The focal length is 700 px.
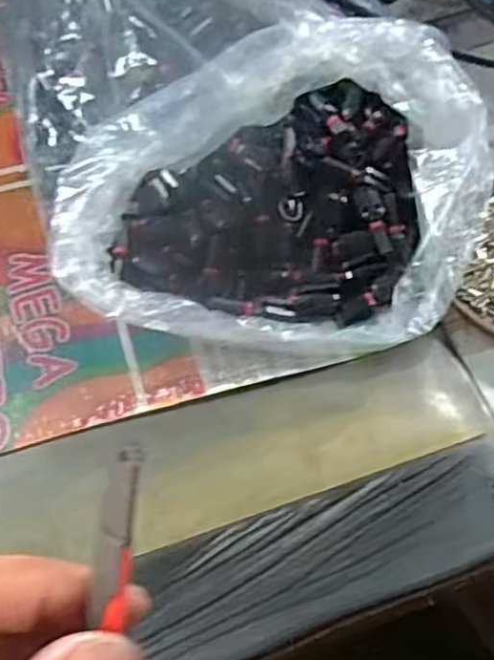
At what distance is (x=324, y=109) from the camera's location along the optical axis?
385mm

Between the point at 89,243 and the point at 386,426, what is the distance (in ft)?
0.516

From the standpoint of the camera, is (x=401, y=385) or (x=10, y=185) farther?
(x=10, y=185)

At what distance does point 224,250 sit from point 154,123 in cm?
6.9

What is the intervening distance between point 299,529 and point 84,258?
0.154 meters

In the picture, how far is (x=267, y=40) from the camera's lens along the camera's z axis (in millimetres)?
319

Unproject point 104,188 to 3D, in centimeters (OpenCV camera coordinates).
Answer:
(-6.3, -6.2, 31.7)

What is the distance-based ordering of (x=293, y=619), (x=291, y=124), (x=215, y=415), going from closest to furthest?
(x=293, y=619), (x=215, y=415), (x=291, y=124)

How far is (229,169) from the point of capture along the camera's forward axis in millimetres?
381

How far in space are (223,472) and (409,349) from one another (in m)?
0.107

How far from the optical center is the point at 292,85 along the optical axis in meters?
0.331

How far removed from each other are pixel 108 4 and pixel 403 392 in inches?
9.89

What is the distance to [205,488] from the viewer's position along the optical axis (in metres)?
0.298

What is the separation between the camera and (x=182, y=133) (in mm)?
325

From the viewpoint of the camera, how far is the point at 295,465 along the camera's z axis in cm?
30.4

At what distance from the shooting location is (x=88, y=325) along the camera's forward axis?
13.98 inches

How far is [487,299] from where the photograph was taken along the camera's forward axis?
1.116ft

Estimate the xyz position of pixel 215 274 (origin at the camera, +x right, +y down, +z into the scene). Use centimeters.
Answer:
(-1.6, -2.7, 35.0)

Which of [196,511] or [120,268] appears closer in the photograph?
[196,511]

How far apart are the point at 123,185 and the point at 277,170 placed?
8.7 cm

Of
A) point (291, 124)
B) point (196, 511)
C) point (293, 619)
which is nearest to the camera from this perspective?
point (293, 619)

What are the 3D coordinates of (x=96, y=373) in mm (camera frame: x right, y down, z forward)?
(-72, 21, 335)
